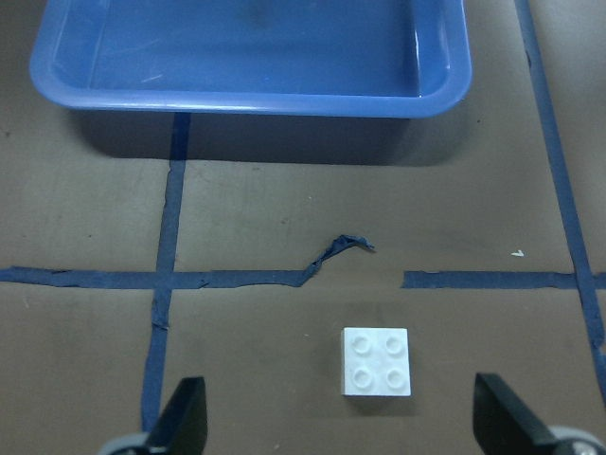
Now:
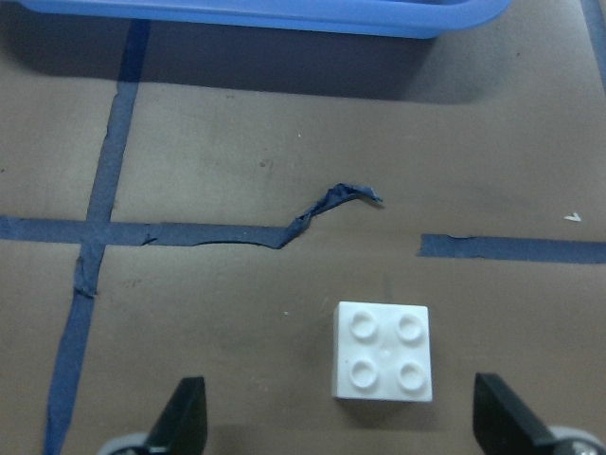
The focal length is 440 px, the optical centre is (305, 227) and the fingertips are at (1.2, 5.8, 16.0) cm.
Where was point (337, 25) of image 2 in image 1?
[335, 114]
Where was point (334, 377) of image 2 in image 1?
[342, 381]
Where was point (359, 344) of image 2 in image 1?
[359, 358]
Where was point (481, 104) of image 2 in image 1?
[449, 165]
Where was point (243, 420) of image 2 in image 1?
[278, 413]
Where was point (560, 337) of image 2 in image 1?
[507, 346]
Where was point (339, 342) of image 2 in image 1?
[345, 357]
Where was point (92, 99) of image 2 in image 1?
[151, 175]
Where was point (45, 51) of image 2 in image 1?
[112, 138]
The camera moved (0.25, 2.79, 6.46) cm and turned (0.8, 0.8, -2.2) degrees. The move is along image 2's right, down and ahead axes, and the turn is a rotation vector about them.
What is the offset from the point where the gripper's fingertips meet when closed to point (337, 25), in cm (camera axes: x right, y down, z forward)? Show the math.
Same point in image 1: (335, 114)
Lens distortion: small
Without the rotation = (335, 114) rotated by (-0.8, -0.8, 2.2) degrees = (333, 122)
Shift in y = 122 - 25 = 97 px
Pixels from centre = 122 - 227 = -105 px
Depth = (focal length * move down - pixels from centre * move ahead) / shift = (440 * 2.79 - (-105) * 6.46) / 97 = (1227.6 - (-678.3)) / 97 = 1905.9 / 97 = 19.6 cm
Right of the camera = (x - centre x) * depth / focal length = (337 - 305) * 19.6 / 440 = 1.4 cm
Down from the camera = (y - centre y) * depth / focal length = (25 - 227) * 19.6 / 440 = -9.0 cm
Offset = (right, down, depth) - fingertips = (1.4, -9.0, 19.6) - (1.2, 5.8, 16.0) = (0.2, -14.8, 3.6) cm
Between the fingers? no
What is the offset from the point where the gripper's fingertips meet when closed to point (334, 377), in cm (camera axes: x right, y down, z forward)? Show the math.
Same point in image 1: (342, 381)
Lens distortion: small, but there's too little parallax to triangulate reliably
Estimated depth ≈ 15.9 cm
Right of the camera = (x - centre x) * depth / focal length = (334 - 305) * 15.9 / 440 = 1.0 cm
Down from the camera = (y - centre y) * depth / focal length = (377 - 227) * 15.9 / 440 = 5.4 cm
Offset = (right, down, depth) - fingertips = (1.0, 5.4, 15.9) - (1.2, 5.8, 16.0) = (-0.2, -0.4, -0.1) cm
Between the fingers? yes
